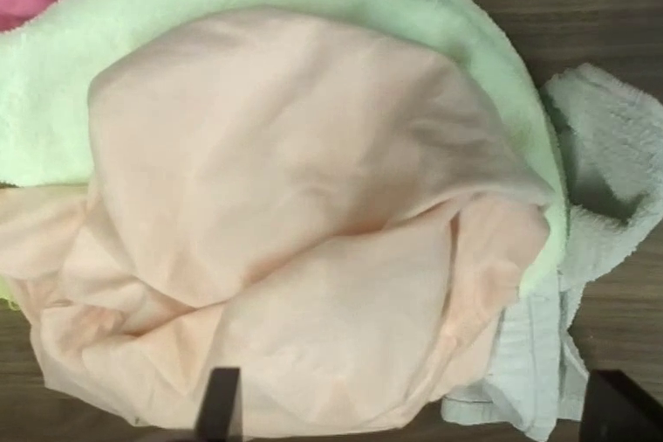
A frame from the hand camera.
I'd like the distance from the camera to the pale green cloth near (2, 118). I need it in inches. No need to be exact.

13 in

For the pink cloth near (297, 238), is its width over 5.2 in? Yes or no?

Yes

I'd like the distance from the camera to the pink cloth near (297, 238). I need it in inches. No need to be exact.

10 in

